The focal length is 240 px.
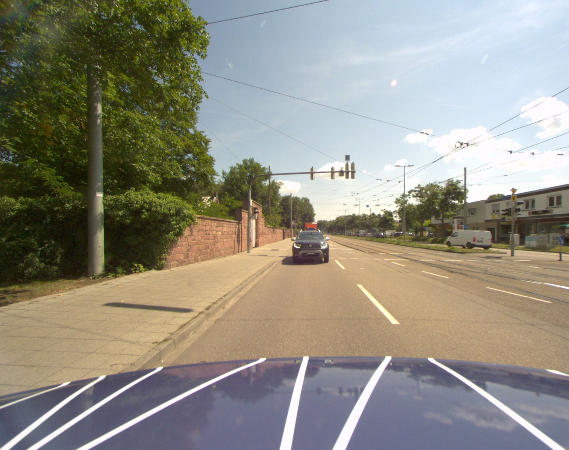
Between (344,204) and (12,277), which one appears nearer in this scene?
(12,277)

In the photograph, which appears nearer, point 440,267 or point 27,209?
point 27,209

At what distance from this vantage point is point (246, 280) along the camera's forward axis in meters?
7.96

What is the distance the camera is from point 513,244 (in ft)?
82.6

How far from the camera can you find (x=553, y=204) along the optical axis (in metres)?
29.9

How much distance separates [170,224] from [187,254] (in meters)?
2.25

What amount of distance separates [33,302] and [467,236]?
28931 mm

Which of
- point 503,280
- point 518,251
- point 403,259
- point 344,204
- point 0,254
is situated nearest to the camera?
point 0,254

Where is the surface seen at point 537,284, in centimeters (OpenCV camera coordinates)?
(831, 194, 714)

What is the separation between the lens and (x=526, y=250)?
22.3m

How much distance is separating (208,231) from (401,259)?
11.2 metres

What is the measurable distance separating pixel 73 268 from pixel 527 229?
48.4 m

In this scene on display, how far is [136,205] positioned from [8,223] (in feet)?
13.6

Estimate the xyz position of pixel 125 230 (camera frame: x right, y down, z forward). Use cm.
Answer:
(-492, 19, 814)

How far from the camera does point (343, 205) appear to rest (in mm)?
34985

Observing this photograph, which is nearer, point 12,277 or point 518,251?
point 12,277

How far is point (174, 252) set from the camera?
9.02 m

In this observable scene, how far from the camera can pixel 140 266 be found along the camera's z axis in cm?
822

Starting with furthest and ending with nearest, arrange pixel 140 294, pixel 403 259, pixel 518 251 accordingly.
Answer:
pixel 518 251
pixel 403 259
pixel 140 294

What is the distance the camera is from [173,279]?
299 inches

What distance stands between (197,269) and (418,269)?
9.54 metres

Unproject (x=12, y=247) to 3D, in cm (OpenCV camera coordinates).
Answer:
(-713, 60, 714)

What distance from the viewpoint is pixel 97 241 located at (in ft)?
23.4
